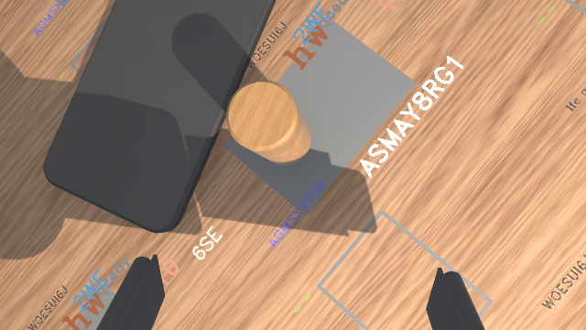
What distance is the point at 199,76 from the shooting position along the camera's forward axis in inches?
7.35

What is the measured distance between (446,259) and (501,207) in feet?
0.11

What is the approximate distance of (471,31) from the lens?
0.18m

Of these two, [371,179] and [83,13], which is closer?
[371,179]

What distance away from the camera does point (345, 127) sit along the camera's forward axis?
18.3cm

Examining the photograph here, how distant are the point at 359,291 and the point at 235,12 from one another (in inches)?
5.70

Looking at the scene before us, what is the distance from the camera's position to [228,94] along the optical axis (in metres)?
0.18

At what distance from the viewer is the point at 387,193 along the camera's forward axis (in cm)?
17.8

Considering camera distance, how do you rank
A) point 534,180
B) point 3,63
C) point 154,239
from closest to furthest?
point 534,180 < point 154,239 < point 3,63

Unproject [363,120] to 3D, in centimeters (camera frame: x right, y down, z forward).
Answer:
(3.4, -2.1, 18.2)

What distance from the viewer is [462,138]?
17.6cm

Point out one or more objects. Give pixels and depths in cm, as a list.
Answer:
- cylinder (268,122): 12.9 cm
- phone (154,104): 18.9 cm

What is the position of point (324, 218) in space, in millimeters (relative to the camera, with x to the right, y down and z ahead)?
(15, 25, 181)

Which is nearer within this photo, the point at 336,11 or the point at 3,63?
the point at 336,11

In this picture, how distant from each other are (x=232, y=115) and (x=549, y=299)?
15.5cm

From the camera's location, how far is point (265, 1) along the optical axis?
186 mm

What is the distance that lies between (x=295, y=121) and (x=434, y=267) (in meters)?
0.10

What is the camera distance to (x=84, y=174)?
190mm
